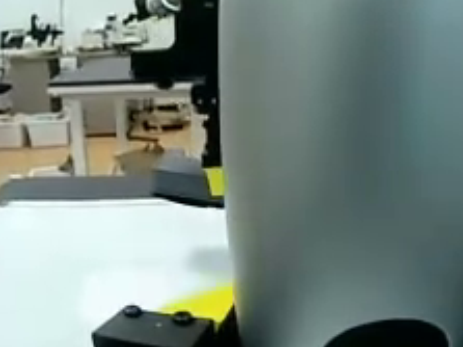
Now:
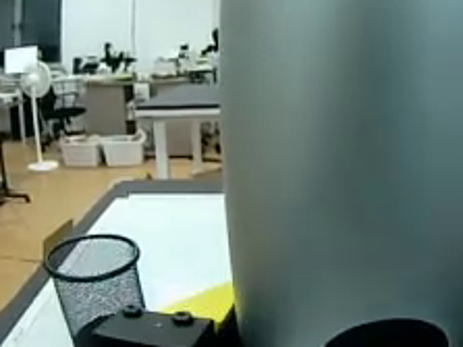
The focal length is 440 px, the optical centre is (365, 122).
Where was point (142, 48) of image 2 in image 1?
[69, 20]
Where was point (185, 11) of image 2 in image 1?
out of view
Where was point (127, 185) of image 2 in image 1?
[12, 187]
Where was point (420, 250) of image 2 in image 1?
moved
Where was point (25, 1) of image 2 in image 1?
out of view
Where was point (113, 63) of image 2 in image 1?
[39, 36]
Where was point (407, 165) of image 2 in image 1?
moved
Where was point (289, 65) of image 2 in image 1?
moved
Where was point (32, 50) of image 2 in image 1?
out of view
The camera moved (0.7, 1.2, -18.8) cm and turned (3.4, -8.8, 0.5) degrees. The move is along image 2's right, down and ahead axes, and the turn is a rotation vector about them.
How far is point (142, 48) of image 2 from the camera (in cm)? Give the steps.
Match in image 1: (69, 20)
Lens distortion: too large to triangulate
Depth by eye ≈ 500.1 cm
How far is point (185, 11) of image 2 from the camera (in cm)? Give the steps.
Match in image 1: out of view, so can't triangulate
Depth by eye ≈ 486.9 cm
